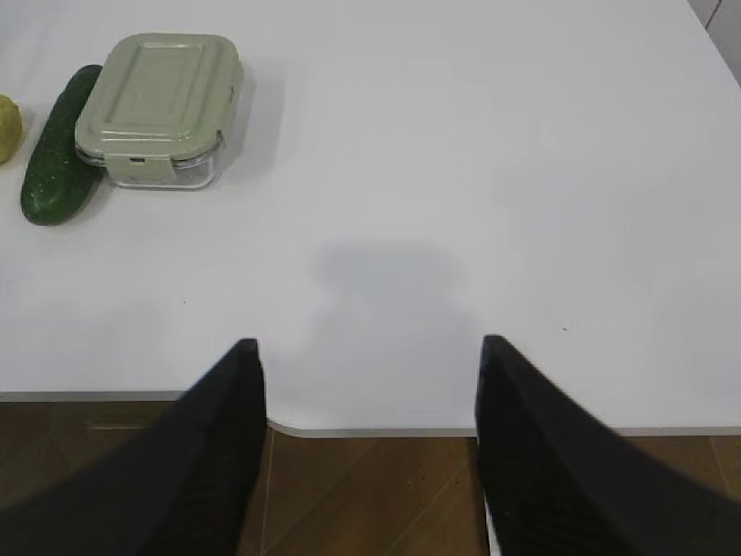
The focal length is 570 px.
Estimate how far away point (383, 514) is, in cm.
101.4
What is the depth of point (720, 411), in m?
0.35
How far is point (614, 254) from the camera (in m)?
0.42
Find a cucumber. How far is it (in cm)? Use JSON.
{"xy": [60, 182], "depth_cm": 41.1}
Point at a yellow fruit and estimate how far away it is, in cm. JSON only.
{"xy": [12, 124], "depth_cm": 45.4}
